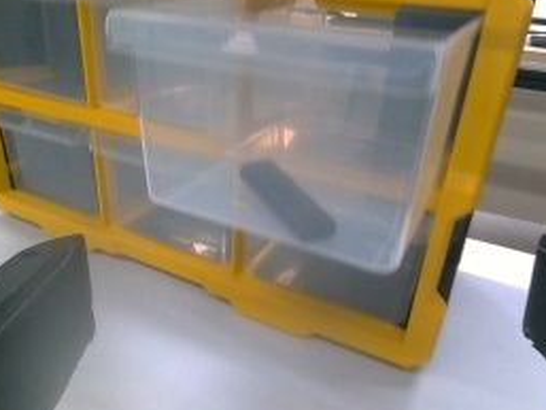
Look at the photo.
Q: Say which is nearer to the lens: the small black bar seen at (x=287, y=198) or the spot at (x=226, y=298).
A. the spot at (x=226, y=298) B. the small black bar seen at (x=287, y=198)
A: B.
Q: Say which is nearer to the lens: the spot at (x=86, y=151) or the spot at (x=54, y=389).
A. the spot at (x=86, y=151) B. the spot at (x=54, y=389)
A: B.
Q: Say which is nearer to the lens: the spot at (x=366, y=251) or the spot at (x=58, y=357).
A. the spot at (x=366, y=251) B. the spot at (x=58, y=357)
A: B.
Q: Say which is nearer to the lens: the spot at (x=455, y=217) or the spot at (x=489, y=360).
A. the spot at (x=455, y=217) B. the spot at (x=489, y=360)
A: A.
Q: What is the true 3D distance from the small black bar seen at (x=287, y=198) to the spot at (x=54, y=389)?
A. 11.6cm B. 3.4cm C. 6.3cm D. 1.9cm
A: A.
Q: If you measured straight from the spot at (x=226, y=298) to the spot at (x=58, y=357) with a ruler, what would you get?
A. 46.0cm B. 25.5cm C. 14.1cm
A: B.
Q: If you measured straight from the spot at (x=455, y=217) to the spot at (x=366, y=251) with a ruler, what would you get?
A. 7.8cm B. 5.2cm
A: A.
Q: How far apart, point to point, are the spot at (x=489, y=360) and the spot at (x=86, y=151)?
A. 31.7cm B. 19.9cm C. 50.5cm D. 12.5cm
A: A.
